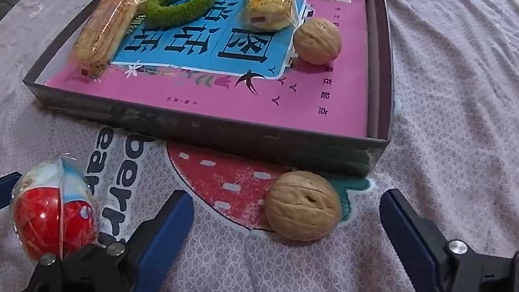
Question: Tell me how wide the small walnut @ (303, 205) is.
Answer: 3.3cm

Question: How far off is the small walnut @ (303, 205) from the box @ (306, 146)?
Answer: 3.0cm

